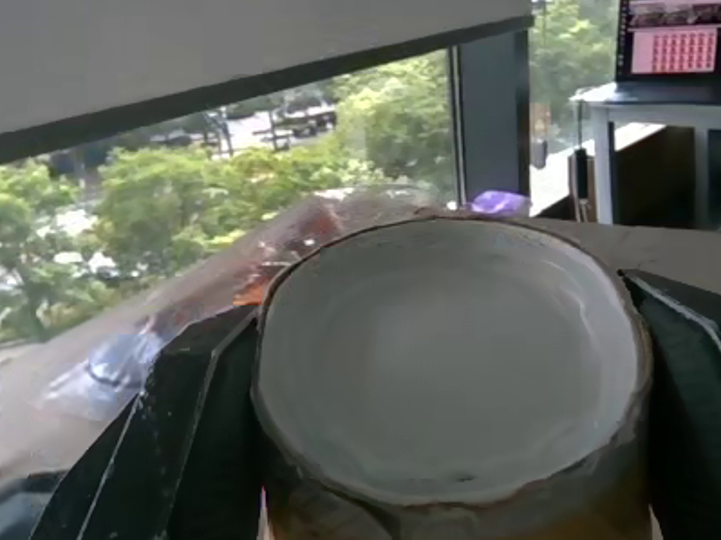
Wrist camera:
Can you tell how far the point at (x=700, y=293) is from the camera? 8.6 cm.
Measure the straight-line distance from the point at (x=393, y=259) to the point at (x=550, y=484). roughly 4.0 cm
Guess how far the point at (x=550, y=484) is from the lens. It's about 7.1 cm away.
